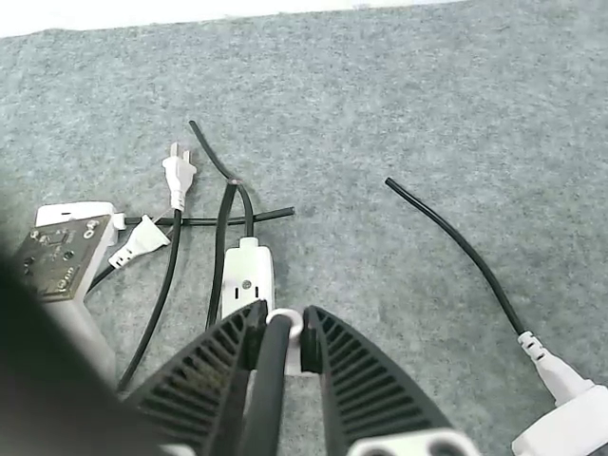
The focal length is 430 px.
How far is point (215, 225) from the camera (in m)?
0.299
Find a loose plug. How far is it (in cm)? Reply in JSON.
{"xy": [178, 172], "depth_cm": 30.3}
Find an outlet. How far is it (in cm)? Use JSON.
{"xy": [247, 279], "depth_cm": 25.6}
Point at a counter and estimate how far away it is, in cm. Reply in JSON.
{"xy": [427, 115], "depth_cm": 31.9}
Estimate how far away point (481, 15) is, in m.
0.355
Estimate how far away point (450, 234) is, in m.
0.273
